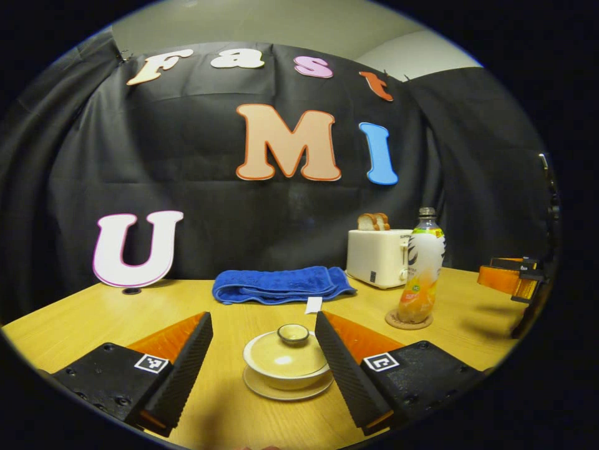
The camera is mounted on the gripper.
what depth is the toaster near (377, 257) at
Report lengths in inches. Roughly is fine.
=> Around 21 in.
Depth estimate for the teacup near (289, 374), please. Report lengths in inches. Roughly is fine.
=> Estimated at 5 in.
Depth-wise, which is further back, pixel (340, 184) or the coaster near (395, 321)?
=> That's pixel (340, 184).
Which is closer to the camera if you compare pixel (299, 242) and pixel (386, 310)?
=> Going with pixel (386, 310).
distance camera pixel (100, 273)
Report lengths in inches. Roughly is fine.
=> About 14 in from the camera.
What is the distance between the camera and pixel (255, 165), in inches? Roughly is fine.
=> Around 25 in.
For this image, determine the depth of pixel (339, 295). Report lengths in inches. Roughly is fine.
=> Close to 19 in.
